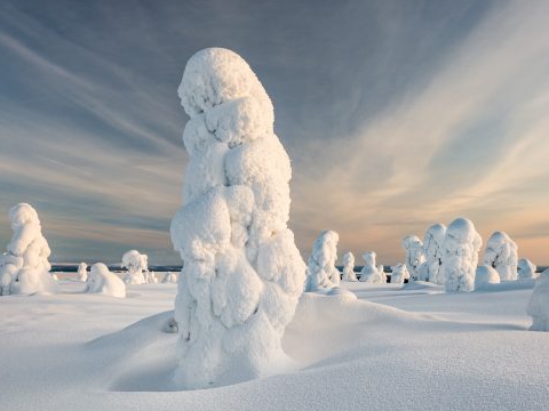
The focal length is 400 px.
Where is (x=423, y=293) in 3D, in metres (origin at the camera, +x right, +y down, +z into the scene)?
(9.19, 5.45, 23.65)

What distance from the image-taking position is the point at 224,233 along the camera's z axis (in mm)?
6358

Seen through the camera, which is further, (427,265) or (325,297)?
(427,265)

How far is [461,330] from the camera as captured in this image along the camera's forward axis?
7.47 m

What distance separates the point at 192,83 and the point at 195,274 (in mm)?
3163

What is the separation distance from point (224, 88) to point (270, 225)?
2.46 meters

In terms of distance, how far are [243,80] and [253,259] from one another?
10.2 feet

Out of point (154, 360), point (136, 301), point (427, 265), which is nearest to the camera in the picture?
point (154, 360)

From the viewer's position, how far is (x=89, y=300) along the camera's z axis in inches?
725

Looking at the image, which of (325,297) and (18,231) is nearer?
(325,297)

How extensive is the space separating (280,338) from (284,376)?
187 centimetres

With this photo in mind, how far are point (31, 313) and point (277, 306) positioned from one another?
1189 centimetres

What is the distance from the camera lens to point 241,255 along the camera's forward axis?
660cm

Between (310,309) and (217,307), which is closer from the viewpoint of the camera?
(217,307)

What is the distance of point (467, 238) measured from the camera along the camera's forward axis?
23989 mm

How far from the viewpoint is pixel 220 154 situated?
6.74m

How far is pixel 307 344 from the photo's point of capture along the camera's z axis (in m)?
7.71

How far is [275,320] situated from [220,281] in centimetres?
112

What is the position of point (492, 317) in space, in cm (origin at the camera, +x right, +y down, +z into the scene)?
(715, 371, 1239)

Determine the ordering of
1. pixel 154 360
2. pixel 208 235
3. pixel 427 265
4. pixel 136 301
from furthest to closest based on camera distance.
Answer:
pixel 427 265 > pixel 136 301 > pixel 154 360 > pixel 208 235

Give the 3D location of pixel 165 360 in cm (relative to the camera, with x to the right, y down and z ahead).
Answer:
(-207, 298, 811)

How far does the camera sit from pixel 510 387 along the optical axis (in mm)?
3738

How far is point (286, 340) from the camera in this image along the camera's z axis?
775 centimetres
